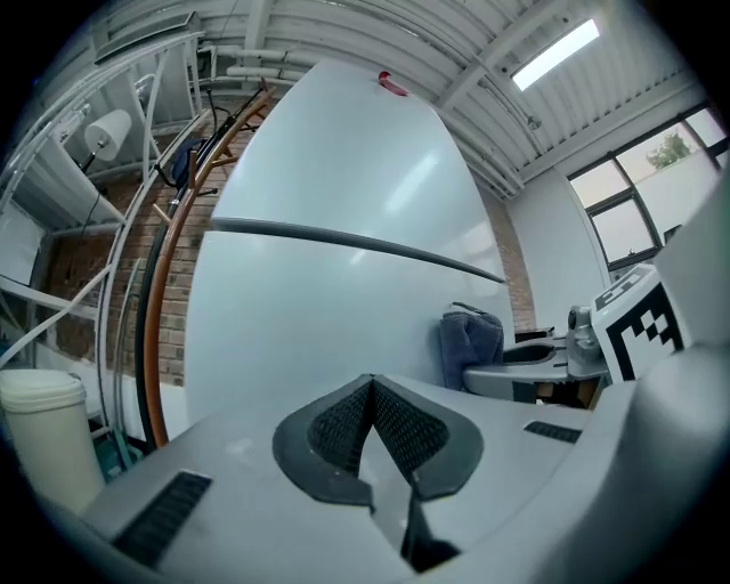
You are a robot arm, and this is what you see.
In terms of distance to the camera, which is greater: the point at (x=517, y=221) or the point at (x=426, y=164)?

The point at (x=517, y=221)

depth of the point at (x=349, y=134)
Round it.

22 cm

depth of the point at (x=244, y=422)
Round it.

10 cm

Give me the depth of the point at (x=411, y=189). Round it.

23 cm

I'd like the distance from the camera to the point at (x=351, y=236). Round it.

16 cm

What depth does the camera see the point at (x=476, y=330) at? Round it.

16 cm

